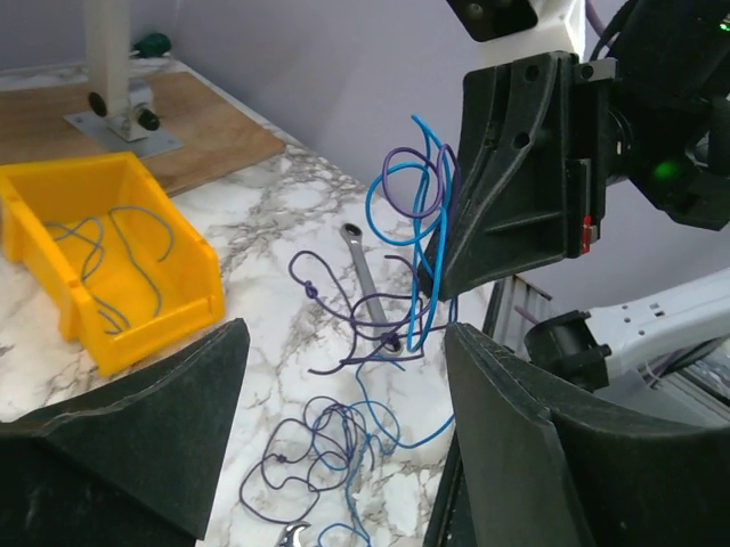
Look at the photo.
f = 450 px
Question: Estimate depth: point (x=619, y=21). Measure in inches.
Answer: 10 in.

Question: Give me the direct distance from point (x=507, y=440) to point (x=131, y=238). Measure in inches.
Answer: 18 in.

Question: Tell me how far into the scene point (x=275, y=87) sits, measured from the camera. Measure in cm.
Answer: 79 cm.

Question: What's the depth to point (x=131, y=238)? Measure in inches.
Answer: 18 in.

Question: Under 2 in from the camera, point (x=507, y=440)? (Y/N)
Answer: N.

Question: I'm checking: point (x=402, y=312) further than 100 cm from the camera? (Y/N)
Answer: N.

